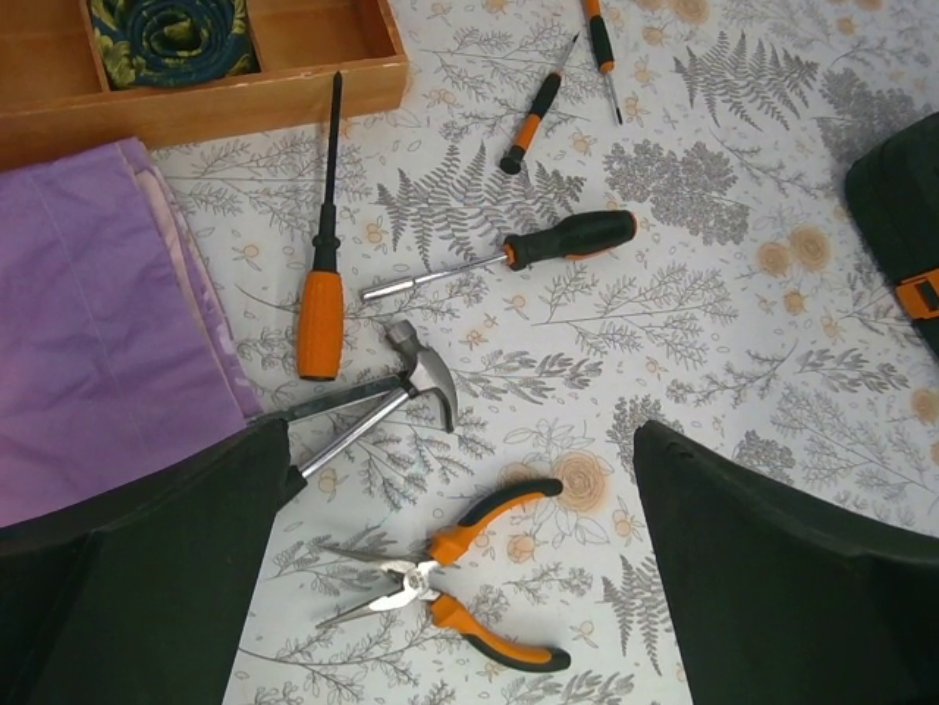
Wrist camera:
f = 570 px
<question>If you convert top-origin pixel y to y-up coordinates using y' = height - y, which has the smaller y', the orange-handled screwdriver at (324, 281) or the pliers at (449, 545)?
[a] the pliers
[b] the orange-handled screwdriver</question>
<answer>a</answer>
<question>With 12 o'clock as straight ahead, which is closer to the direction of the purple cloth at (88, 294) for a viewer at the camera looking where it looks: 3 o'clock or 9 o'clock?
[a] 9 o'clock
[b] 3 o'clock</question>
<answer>a</answer>
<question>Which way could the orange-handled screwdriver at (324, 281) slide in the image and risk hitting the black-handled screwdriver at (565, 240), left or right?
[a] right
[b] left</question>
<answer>a</answer>
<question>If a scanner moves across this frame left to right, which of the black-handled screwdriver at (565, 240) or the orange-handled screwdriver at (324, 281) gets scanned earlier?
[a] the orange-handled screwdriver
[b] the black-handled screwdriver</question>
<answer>a</answer>
